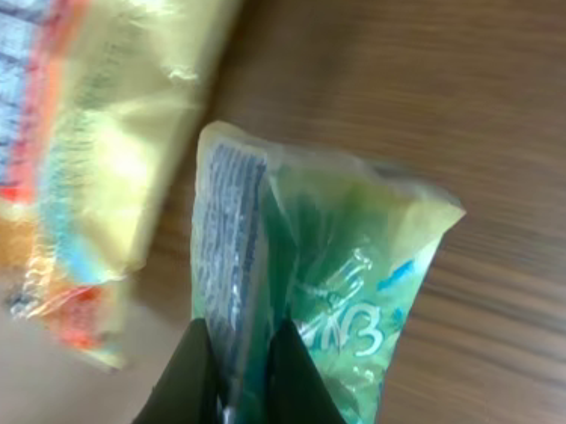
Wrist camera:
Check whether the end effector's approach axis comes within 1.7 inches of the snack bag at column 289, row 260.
yes

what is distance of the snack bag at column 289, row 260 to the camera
3.5 inches

